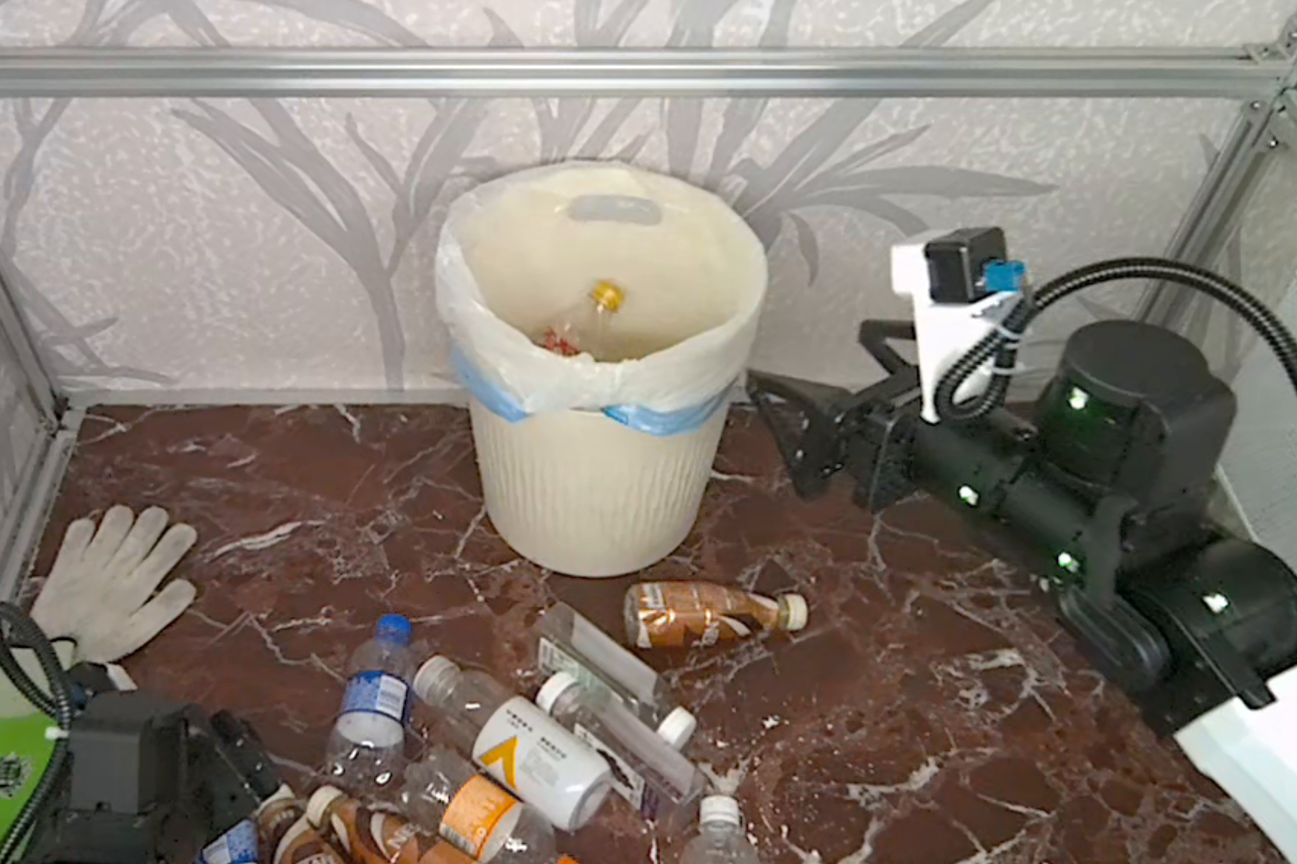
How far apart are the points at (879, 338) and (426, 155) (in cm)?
54.6
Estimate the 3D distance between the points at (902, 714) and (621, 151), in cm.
57.9
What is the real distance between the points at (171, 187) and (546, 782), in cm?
66.4
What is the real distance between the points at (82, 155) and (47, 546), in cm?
37.9
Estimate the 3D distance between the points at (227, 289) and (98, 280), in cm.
13.1
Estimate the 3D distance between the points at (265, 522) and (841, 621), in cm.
57.5
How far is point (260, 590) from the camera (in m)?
1.084
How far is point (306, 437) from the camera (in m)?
1.224
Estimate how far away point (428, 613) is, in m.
1.062
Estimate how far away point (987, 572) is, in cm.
109.9
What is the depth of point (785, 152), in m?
1.061
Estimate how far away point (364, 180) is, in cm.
107.8
